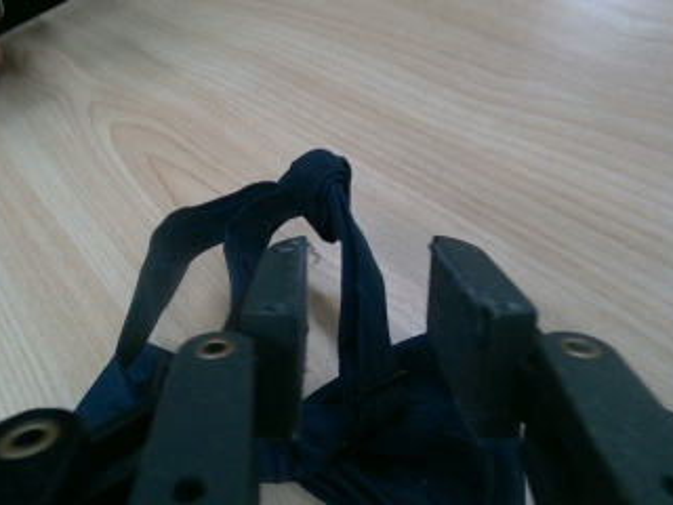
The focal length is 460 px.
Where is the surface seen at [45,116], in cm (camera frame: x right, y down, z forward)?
(-15.2, -7.1, 23.6)

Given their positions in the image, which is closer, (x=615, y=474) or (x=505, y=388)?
(x=615, y=474)

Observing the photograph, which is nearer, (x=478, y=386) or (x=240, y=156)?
(x=478, y=386)

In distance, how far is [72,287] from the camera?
16.1cm

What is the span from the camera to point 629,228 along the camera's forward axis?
0.453ft

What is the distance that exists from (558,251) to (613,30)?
0.124 meters

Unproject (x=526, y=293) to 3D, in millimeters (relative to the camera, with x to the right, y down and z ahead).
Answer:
(54, 12, 131)

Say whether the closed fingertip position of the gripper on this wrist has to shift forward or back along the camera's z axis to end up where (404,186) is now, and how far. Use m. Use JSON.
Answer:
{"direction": "forward", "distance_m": 0.051}

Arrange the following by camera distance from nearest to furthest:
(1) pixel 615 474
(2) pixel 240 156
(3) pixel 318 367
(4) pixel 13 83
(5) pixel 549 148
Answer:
(1) pixel 615 474 → (3) pixel 318 367 → (5) pixel 549 148 → (2) pixel 240 156 → (4) pixel 13 83

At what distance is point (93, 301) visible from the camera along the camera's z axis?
0.156 meters

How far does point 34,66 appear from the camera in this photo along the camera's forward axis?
0.898 feet

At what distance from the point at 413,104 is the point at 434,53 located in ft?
0.122

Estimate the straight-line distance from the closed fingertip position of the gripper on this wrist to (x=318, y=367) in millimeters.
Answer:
32

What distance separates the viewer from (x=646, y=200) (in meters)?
0.143

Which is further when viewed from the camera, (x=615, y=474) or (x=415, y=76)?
(x=415, y=76)

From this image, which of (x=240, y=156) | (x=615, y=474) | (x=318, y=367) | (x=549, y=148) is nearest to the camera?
(x=615, y=474)

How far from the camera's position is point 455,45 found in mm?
210

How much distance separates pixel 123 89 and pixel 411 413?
226 mm

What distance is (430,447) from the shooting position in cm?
9.0

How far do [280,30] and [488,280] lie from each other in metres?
0.215

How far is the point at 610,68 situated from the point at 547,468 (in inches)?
6.99

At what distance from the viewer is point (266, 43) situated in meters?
0.240

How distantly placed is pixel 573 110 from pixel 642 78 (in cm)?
3.3

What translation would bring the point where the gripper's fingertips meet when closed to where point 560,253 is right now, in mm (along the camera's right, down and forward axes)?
(59, -6, 24)

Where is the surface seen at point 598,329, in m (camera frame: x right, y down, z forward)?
(0.070, 0.020, 0.122)

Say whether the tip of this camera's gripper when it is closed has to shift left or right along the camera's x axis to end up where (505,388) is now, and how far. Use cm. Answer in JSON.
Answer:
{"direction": "right", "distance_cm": 1.9}

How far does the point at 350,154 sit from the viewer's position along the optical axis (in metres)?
0.178
